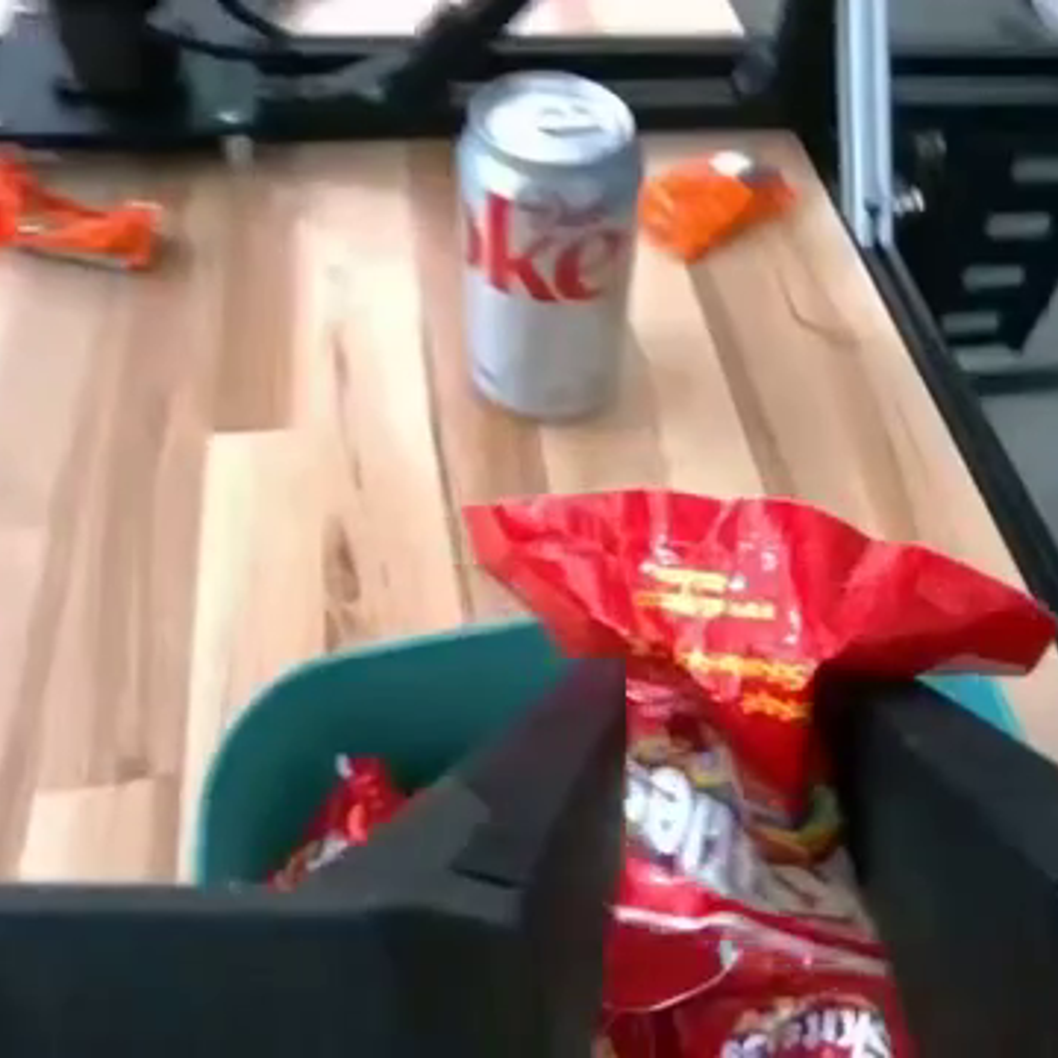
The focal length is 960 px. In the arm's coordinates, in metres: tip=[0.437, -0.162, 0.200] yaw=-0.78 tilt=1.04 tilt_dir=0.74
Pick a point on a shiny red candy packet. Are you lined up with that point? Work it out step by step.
Shiny red candy packet: at (745, 630)
Going straight down, the gripper lands at: (743, 703)
Offset right in the image ≈ -0.002 m
Offset up in the image ≈ -0.001 m
Image right, in the arm's axes = (cos(yaw), sin(yaw)) = (cos(-0.78), sin(-0.78)) = (0.711, -0.703)
Image up, in the arm's axes = (-sin(yaw), cos(yaw)) = (0.703, 0.711)
Move = offset right × image right + offset up × image up = -0.002 × (0.711, -0.703) + (-0.001) × (0.703, 0.711) = (-0.002, 0.001) m
Goal = tip + move = (0.437, -0.162) + (-0.002, 0.001) = (0.435, -0.161) m
Distance to move = √((-0.002)² + 0.001²) = 0.002 m
Lined up (within 0.02 m)? 0.002 < 0.02, so yes
